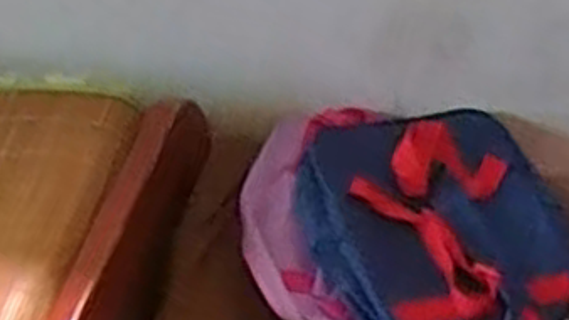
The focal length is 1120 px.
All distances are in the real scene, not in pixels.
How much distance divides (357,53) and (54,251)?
408 mm

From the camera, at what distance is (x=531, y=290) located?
112.1cm

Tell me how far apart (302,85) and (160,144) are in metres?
0.222

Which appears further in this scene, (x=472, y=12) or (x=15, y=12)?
(x=15, y=12)

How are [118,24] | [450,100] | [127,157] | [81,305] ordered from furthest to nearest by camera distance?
[118,24]
[450,100]
[127,157]
[81,305]

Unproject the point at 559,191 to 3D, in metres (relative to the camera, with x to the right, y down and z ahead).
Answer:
(0.317, 0.036, 1.295)

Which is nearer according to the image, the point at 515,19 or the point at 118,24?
the point at 515,19

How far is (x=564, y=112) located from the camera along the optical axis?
120.9cm

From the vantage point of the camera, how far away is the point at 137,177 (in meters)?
1.083

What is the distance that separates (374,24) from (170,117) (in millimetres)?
246

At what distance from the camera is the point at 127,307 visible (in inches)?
42.87

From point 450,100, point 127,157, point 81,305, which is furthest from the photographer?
point 450,100

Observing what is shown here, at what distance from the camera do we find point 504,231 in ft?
3.752

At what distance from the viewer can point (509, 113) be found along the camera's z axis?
4.004 feet

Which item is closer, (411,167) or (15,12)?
(411,167)

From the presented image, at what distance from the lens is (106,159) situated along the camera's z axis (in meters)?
1.107

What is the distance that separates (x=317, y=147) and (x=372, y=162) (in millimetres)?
64

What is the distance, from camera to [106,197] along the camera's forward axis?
107.4 cm

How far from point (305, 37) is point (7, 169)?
13.89 inches

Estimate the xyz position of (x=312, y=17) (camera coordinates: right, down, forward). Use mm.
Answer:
(30, -154, 1227)

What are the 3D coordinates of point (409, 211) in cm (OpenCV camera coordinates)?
(12.7, 5.2, 114.0)

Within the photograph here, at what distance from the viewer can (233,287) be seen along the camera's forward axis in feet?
4.026

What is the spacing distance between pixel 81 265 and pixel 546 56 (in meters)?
0.525
